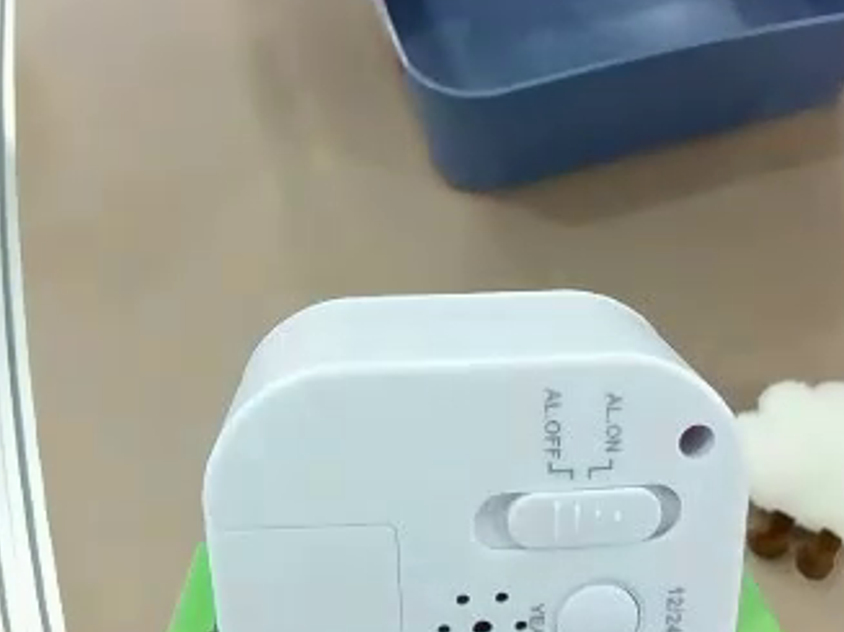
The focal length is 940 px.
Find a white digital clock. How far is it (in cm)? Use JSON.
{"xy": [481, 597], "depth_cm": 10.7}
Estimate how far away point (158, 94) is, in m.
0.548
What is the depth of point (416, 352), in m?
0.106
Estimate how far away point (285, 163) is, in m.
0.519
